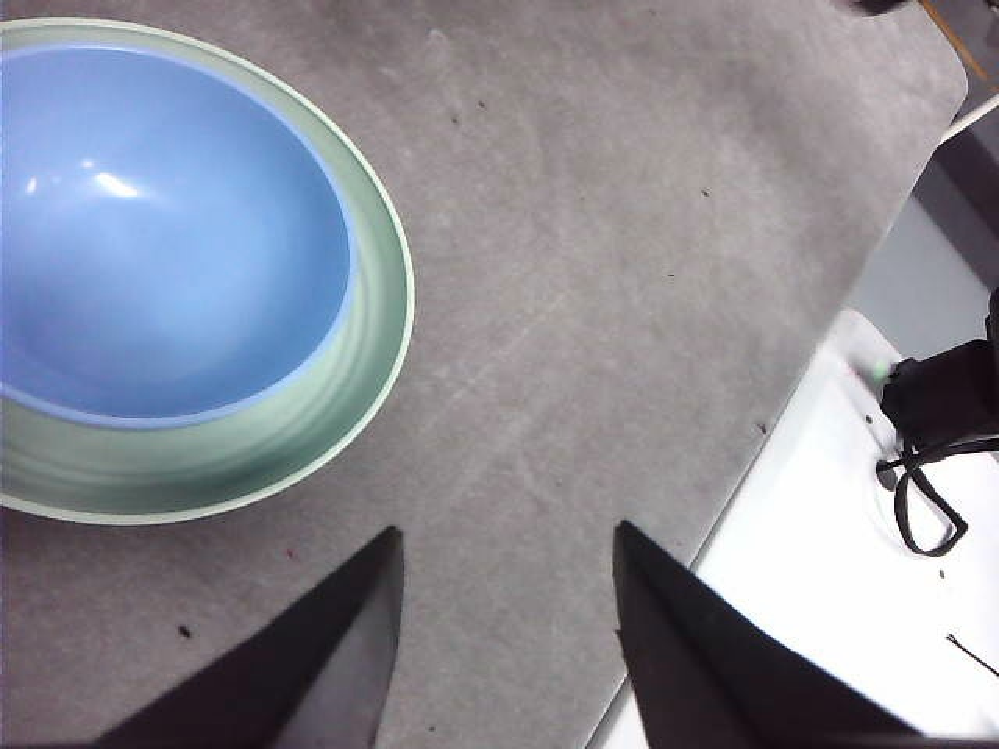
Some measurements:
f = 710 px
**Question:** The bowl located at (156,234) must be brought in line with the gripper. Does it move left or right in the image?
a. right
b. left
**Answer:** a

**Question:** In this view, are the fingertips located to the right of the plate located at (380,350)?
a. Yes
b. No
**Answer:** a

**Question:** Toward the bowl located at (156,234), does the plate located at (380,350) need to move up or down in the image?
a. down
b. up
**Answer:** b

